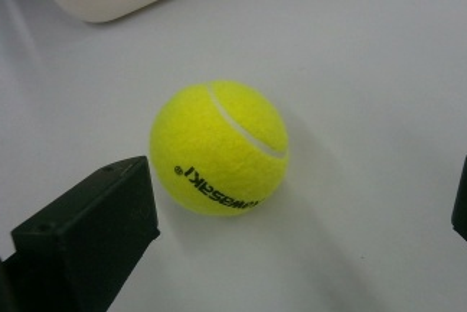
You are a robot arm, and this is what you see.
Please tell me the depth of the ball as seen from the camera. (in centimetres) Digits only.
12.6
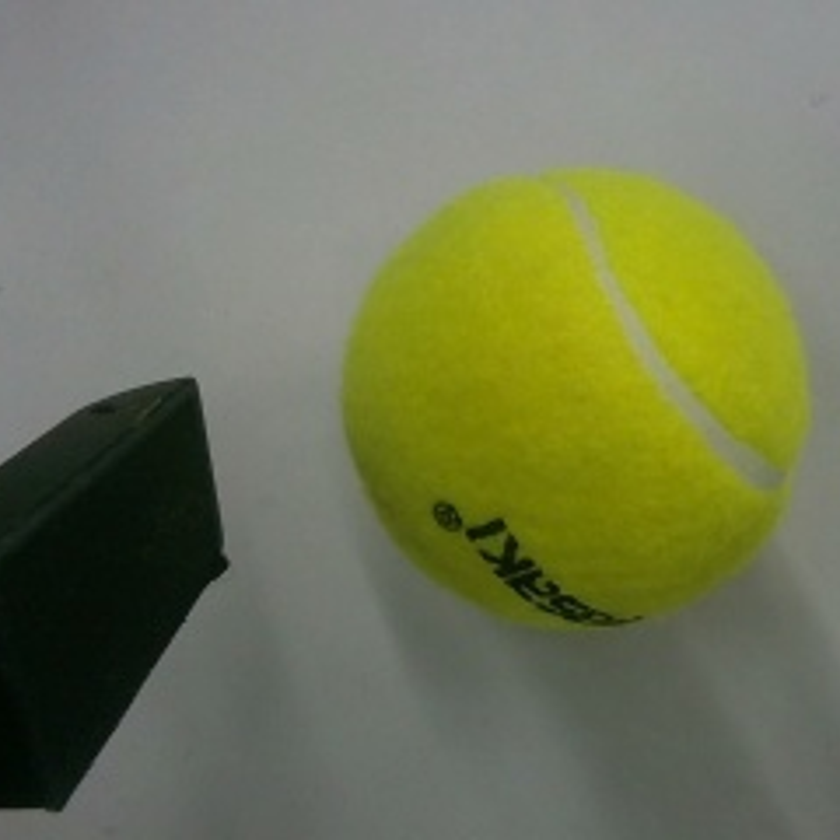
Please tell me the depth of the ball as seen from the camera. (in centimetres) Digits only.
8.3
